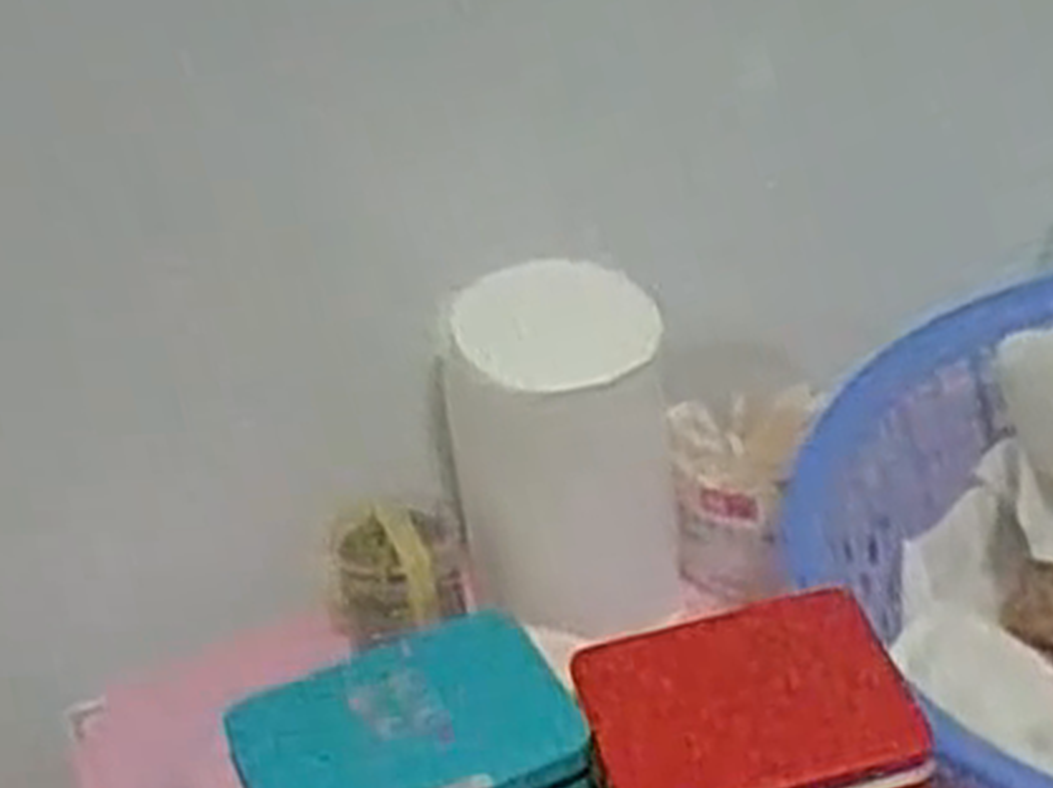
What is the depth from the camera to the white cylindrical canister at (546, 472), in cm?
65.4
